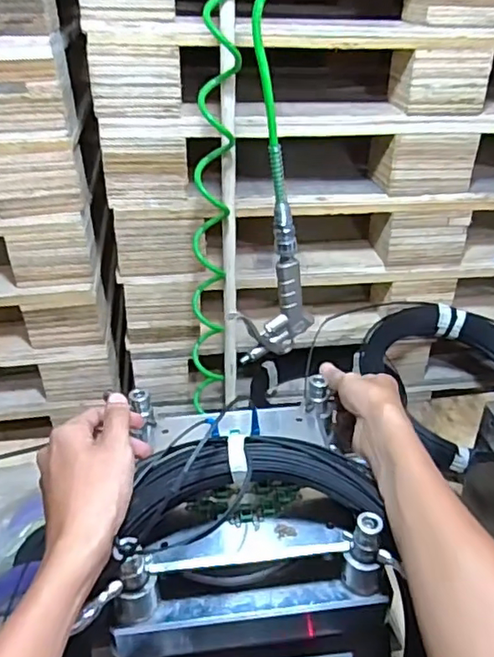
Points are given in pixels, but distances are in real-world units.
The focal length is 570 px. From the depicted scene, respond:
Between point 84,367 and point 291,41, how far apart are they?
24.87 inches

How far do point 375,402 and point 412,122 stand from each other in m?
0.539

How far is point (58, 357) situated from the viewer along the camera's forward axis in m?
1.014

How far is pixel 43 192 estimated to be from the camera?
0.862m

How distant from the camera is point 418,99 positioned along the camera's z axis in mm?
838

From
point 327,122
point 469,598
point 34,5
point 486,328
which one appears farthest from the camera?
point 486,328

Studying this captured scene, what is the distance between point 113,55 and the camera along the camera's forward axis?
0.770 meters

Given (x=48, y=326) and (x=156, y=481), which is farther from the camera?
(x=48, y=326)

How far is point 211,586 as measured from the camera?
44.3 centimetres

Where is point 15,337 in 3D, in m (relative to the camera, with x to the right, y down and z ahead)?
(-0.411, 0.016, 1.032)

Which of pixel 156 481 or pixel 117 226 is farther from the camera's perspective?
pixel 117 226

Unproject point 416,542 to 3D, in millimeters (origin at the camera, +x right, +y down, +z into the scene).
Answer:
(110, 139, 368)

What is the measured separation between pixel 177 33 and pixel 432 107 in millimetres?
379

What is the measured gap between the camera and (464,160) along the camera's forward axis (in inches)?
35.25

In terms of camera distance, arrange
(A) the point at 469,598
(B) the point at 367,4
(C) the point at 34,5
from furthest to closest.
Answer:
(B) the point at 367,4, (C) the point at 34,5, (A) the point at 469,598

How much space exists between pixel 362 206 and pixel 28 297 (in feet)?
1.847

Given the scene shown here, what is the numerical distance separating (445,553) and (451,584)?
0.019 meters

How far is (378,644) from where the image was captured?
497 millimetres

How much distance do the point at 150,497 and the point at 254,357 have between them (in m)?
0.251

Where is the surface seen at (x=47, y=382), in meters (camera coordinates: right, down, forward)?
(-0.361, 0.098, 1.048)

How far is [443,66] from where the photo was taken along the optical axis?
81.6 cm

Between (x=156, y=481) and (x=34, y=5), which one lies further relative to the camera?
(x=34, y=5)

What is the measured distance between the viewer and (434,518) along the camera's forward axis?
36.7cm
